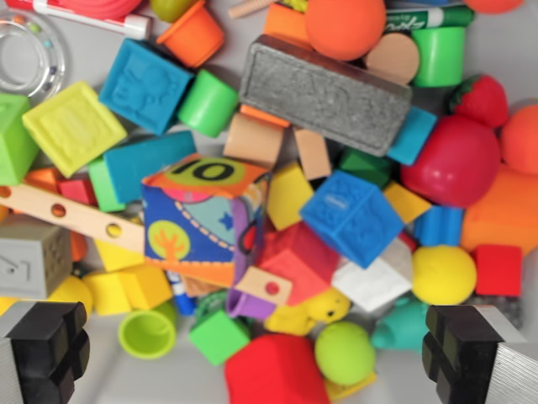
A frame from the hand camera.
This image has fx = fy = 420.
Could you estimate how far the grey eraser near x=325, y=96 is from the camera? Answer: 32.4 centimeters.
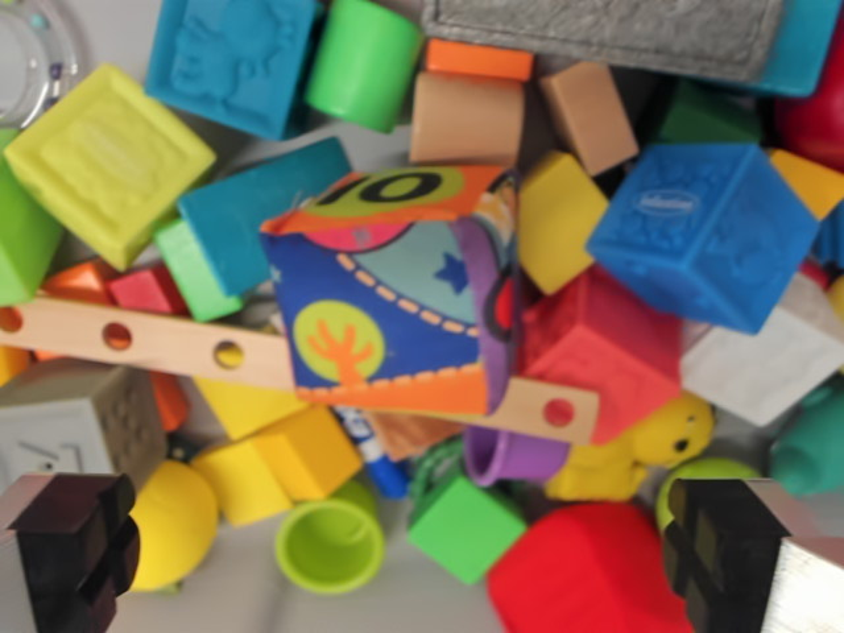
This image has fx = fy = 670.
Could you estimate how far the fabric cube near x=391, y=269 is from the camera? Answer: 22.2 centimeters.
